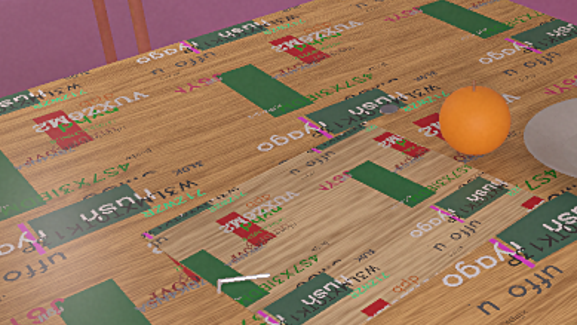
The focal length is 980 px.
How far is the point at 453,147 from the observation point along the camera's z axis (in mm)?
858

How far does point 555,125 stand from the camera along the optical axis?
874 millimetres

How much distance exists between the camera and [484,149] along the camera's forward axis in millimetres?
843

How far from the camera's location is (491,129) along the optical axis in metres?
0.83
